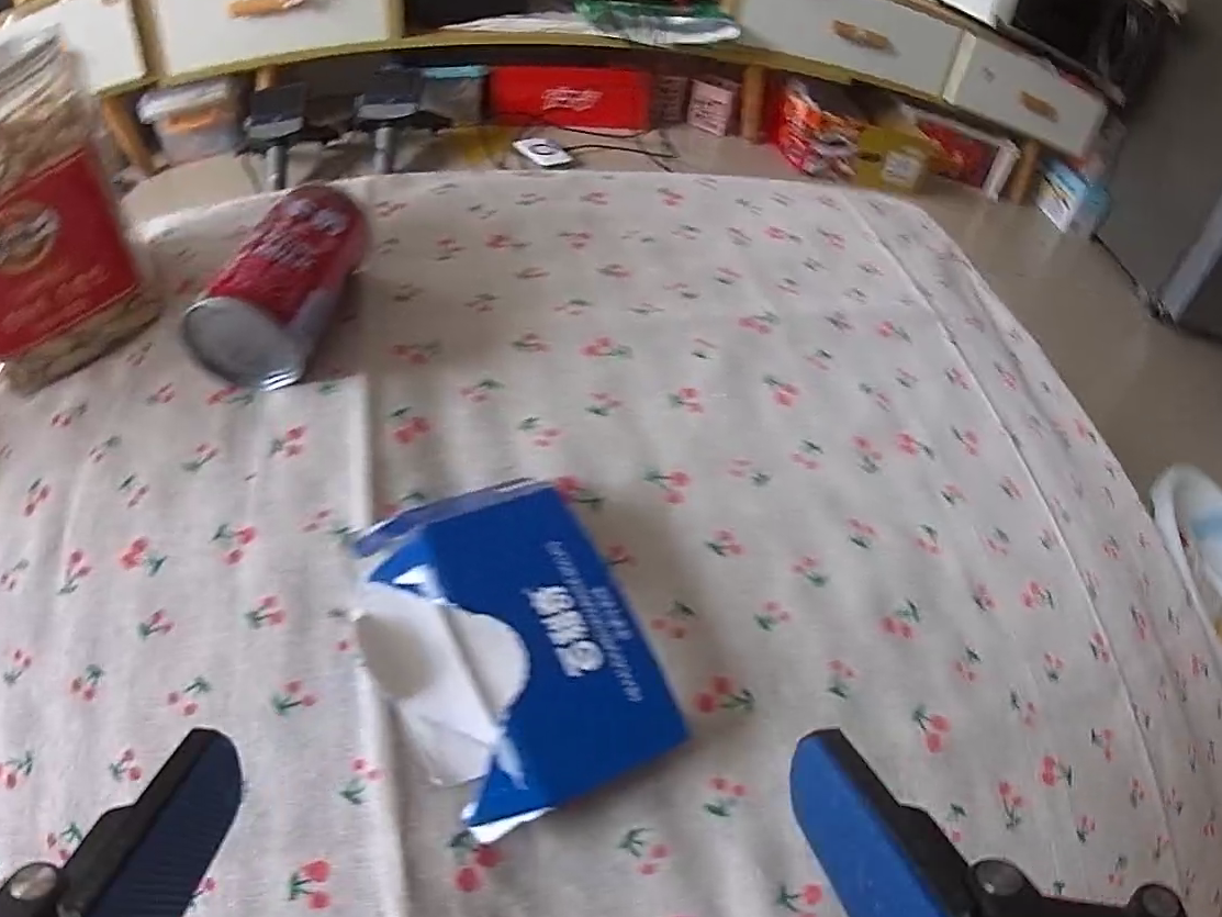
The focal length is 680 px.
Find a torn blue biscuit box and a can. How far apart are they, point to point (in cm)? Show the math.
Torn blue biscuit box: at (501, 638), depth ≈ 18.5 cm
Can: at (257, 322), depth ≈ 21.6 cm
Gap across the image ≈ 13.5 cm
Depth gap = 21.6 - 18.5 = 3.1 cm
Straight-line distance = sqrt(gap across the image^2 + depth gap^2) = sqrt(13.5^2 + 3.1^2) = 13.9 cm
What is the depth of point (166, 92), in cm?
81.2
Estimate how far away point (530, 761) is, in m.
0.170
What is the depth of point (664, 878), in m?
0.172
